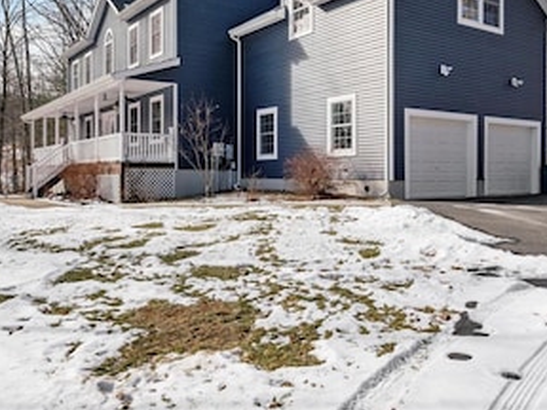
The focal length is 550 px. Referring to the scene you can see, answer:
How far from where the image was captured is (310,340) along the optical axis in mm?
3776

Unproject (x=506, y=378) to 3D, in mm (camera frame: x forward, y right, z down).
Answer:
(3137, 1319, 977)

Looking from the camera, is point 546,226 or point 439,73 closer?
point 546,226

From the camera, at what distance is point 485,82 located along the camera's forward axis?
46.2 feet

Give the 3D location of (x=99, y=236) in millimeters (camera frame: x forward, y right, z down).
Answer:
(7978, -2484, 434)

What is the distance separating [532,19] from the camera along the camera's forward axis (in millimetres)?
15215

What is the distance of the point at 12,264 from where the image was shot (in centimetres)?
633

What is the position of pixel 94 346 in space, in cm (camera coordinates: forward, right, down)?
(386, -123, 97)

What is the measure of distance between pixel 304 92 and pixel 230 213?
5.80 meters

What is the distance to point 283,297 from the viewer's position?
4778 mm

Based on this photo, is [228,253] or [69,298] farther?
[228,253]

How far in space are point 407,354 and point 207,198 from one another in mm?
11659

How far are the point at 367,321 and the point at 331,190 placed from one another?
9221 millimetres

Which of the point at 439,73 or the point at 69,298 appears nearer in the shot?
the point at 69,298

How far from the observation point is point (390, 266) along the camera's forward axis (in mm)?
5718

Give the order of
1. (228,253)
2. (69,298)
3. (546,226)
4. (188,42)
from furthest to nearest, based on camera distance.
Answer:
(188,42) → (546,226) → (228,253) → (69,298)

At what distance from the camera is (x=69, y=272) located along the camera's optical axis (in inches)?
233

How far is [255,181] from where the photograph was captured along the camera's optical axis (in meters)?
16.0

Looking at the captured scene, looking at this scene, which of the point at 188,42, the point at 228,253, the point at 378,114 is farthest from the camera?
the point at 188,42

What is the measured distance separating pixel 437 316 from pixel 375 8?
10060 millimetres

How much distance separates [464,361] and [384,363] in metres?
0.49

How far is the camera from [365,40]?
12.9 meters

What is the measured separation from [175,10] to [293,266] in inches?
512
